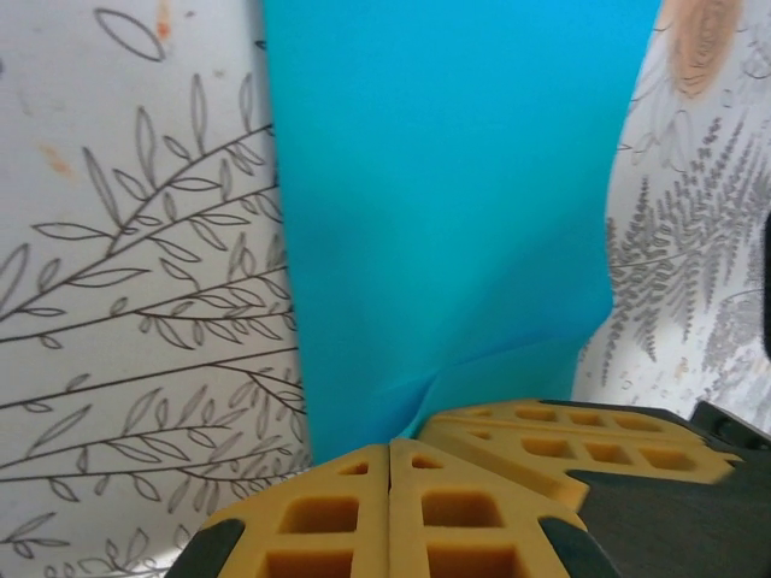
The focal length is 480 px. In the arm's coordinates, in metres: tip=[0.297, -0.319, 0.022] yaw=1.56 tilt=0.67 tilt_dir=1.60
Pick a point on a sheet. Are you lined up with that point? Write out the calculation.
Sheet: pixel (446, 206)
Spot straight below the gripper: (360, 438)
Gap right in the image ≈ 0.023 m
Gap up in the image ≈ 0.046 m
Image right, in the arm's axes = (cos(yaw), sin(yaw)) = (cos(1.56), sin(1.56)) = (0.011, 1.000)
Image up, in the arm's axes = (-sin(yaw), cos(yaw)) = (-1.000, 0.011)
Move = gap right × image right + gap up × image up = 0.023 × (0.011, 1.000) + 0.046 × (-1.000, 0.011) = (-0.046, 0.024) m
Goal = tip + move = (0.297, -0.319) + (-0.046, 0.024) = (0.251, -0.295) m
Length of the move = √((-0.046)² + 0.024²) = 0.052 m
Lined up (within 0.02 m)? 0.052 ≥ 0.02, so no
